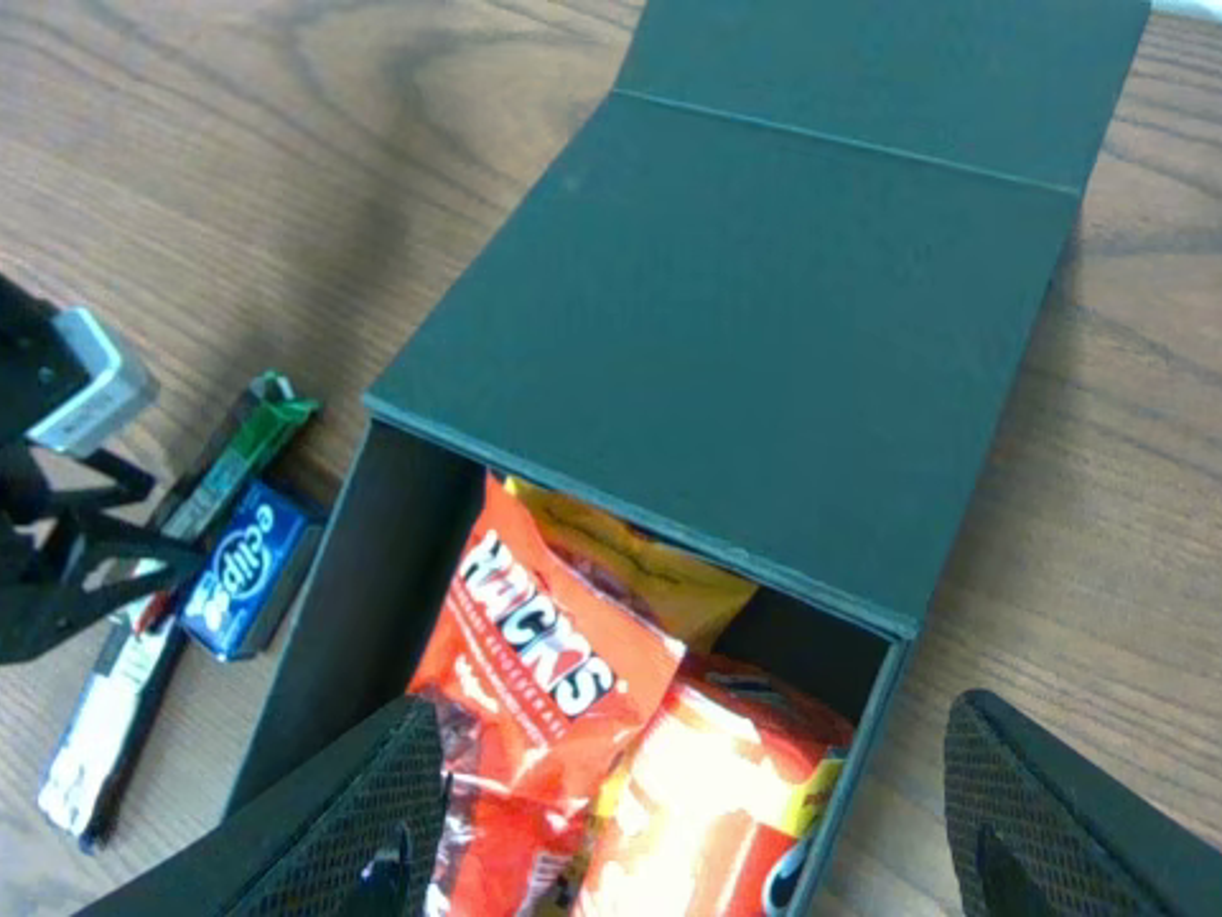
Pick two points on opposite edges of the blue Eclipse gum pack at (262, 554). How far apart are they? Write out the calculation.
Actual span ≈ 7.7 cm
Edges: (211, 650), (292, 500)
Apparent span = √((292 - 211)² + (650 - 500)²) = 170 px
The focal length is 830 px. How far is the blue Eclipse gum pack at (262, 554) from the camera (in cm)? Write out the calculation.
Distance from the camera = focal length × actual span / apparent span = 830 × 7.7 / 170 = 37.6 cm
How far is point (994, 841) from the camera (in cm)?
7.4
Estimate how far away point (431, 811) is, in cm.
9.5
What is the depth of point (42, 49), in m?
0.493
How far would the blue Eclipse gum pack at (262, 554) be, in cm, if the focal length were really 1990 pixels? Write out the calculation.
Distance from the camera = focal length × actual span / apparent span = 1990 × 7.7 / 170 = 90.1 cm
